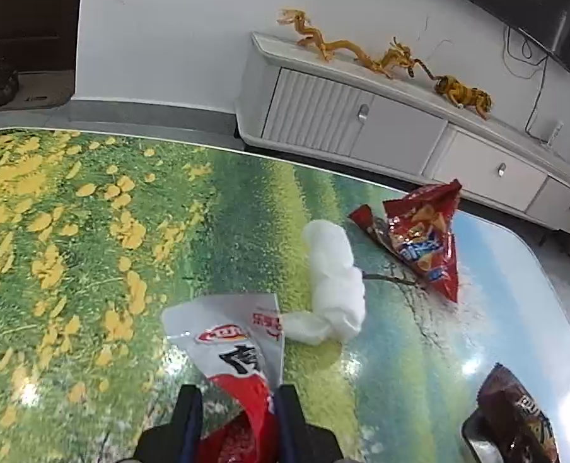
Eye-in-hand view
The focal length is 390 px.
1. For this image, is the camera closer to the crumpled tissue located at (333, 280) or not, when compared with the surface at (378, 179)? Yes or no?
yes
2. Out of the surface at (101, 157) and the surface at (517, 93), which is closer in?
the surface at (101, 157)
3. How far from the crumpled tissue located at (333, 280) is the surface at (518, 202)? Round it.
63 inches
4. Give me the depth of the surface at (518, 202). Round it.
57 inches
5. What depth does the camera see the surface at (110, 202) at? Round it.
9 inches
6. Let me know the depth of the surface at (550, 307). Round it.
12 inches
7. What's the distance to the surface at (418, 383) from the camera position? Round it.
8 inches
